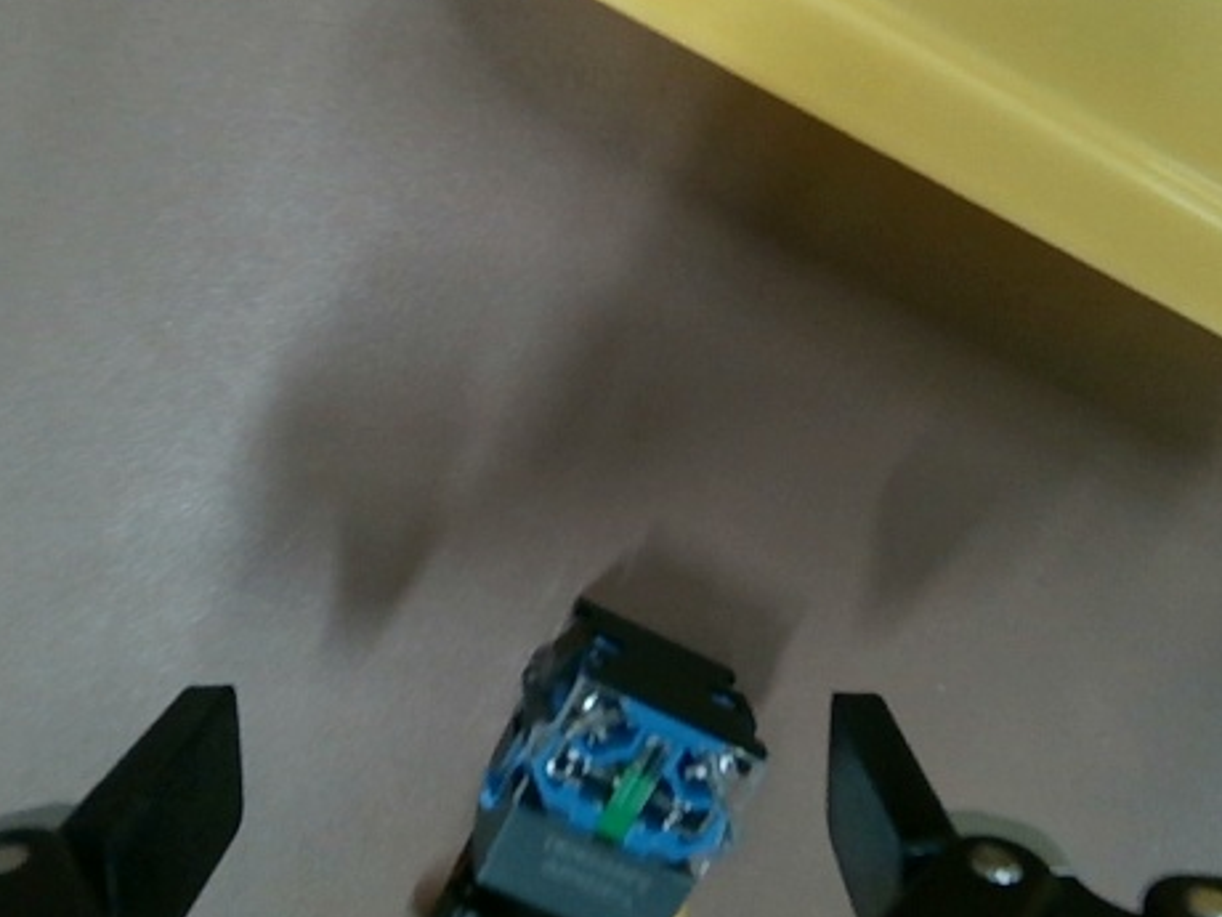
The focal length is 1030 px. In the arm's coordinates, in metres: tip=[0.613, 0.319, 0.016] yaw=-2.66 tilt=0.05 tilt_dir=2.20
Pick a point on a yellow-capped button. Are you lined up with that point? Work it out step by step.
Yellow-capped button: pixel (612, 819)
Spot straight below the gripper: (544, 721)
Gap right in the picture ≈ 0.011 m
Gap up in the picture ≈ -0.010 m
Picture right, in the arm's axes = (cos(yaw), sin(yaw)) = (cos(-2.66), sin(-2.66)) = (-0.886, -0.463)
Picture up, in the arm's axes = (-sin(yaw), cos(yaw)) = (0.463, -0.886)
Move = gap right · picture right + gap up · picture up = 0.011 · (-0.886, -0.463) + (-0.010) · (0.463, -0.886) = (-0.014, 0.004) m
Goal = tip + move = (0.613, 0.319) + (-0.014, 0.004) = (0.599, 0.323) m
Length of the move = √((-0.014)² + 0.004²) = 0.015 m
Lined up (within 0.02 m)? 0.015 < 0.02, so yes
